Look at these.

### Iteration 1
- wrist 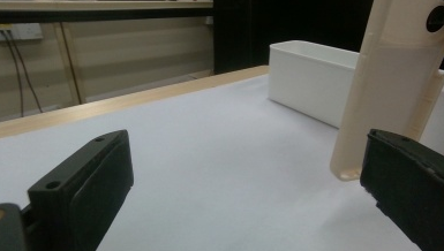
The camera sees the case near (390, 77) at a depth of 19.4 centimetres.
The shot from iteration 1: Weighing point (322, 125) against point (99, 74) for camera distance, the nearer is point (322, 125).
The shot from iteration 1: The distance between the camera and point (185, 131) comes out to 34.5 centimetres.

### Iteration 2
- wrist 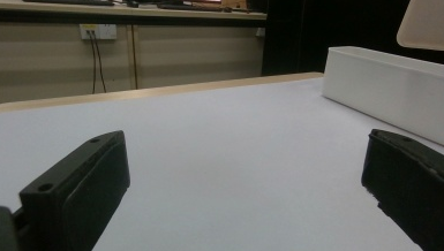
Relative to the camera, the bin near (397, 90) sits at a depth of 38.7 centimetres.
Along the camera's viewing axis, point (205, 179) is 25.8 centimetres out.
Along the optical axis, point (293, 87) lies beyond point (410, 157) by 47.7 centimetres.
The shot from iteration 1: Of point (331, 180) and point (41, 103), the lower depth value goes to point (331, 180).
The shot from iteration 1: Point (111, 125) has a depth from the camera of 34.8 centimetres.
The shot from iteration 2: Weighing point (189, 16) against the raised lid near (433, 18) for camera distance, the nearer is the raised lid near (433, 18).
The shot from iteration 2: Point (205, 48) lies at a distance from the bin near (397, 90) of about 139.6 centimetres.
